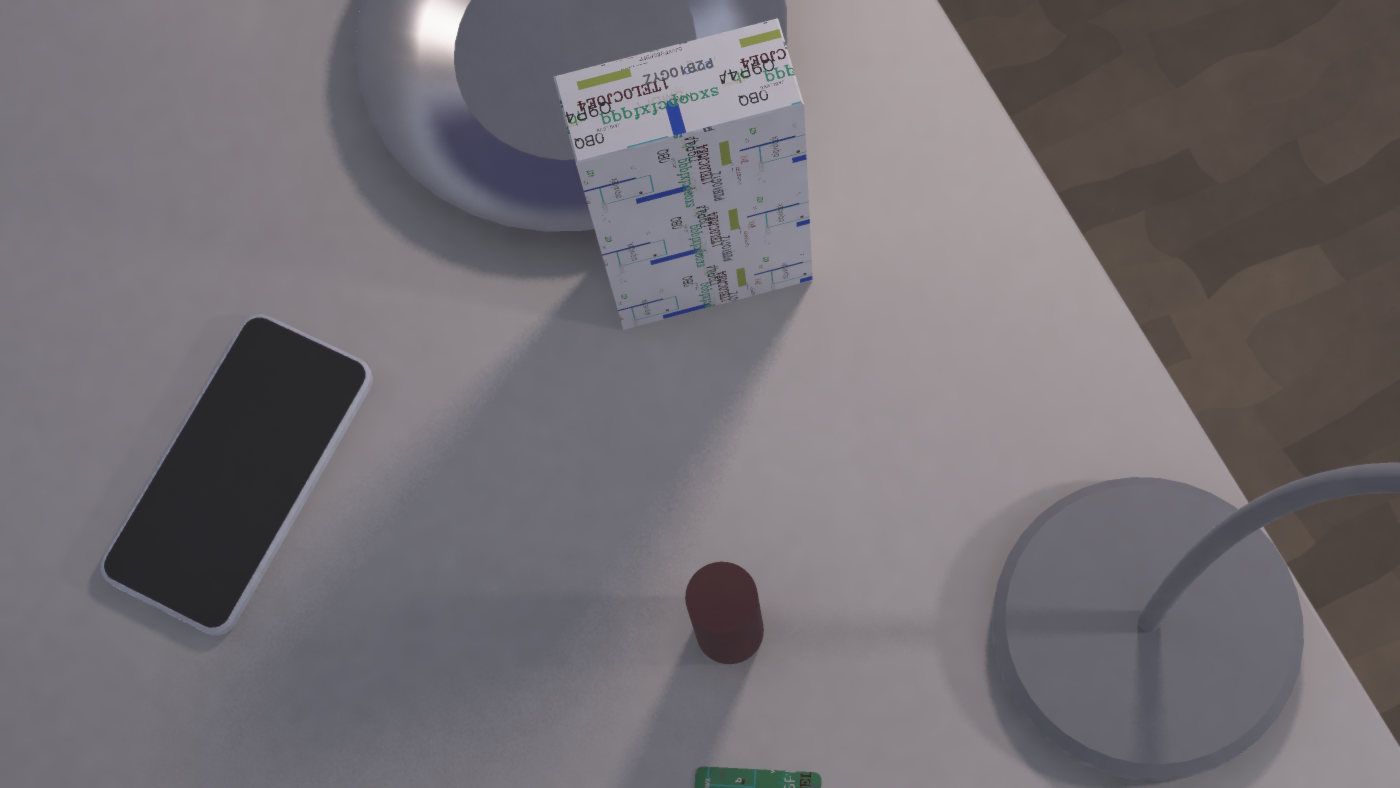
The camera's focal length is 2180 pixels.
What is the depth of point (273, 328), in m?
1.004
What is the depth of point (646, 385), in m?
0.991
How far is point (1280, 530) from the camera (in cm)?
172.1
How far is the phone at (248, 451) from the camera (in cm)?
98.1
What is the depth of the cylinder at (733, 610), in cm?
88.5
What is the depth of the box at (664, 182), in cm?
87.2
